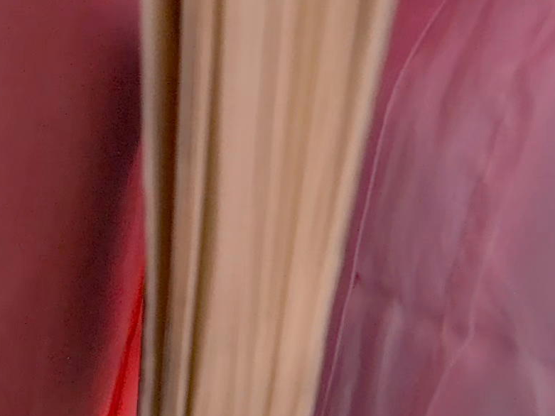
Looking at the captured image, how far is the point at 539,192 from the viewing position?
0.272ft

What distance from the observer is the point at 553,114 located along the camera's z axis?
0.267 feet

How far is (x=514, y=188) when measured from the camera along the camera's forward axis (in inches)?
3.36

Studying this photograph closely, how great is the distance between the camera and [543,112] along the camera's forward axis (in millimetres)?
82
